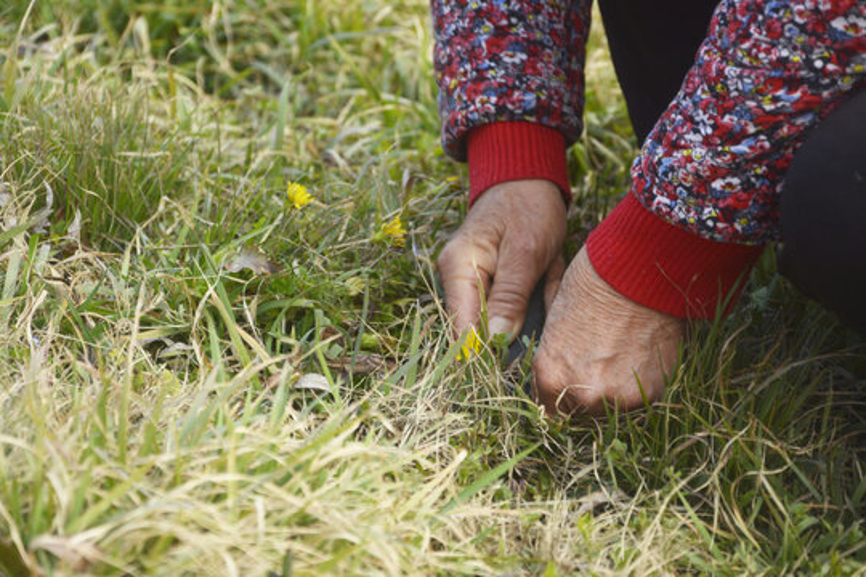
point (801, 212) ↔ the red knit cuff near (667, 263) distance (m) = 0.097
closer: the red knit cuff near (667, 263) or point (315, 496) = point (315, 496)
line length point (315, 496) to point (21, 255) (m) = 0.287
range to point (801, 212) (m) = 0.736
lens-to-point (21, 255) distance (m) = 0.855
